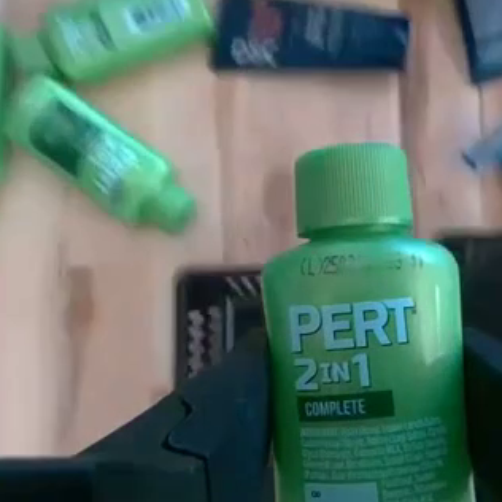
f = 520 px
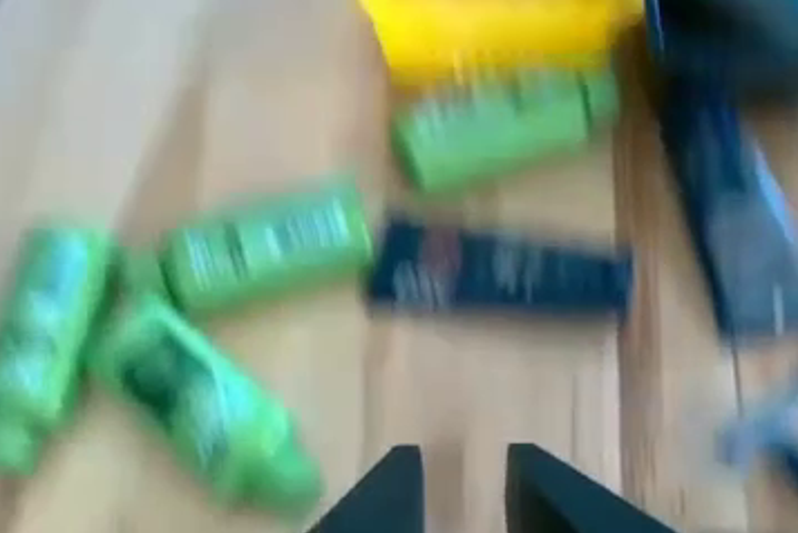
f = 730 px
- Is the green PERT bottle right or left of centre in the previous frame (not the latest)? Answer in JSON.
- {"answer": "right"}
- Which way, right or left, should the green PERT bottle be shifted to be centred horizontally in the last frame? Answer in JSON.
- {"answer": "right"}
